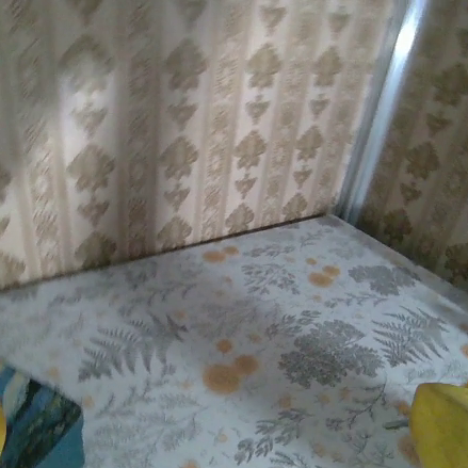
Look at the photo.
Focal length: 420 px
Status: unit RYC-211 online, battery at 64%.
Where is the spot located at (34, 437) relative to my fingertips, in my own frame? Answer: Left: 13.2 cm, then down: 20.0 cm, then forward: 16.2 cm.
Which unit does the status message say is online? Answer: RYC-211
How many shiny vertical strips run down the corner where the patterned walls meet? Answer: There is one shiny strip in the corner.
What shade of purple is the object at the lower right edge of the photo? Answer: It's yellow, not purple.
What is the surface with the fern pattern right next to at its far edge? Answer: A wall with patterned wallpaper
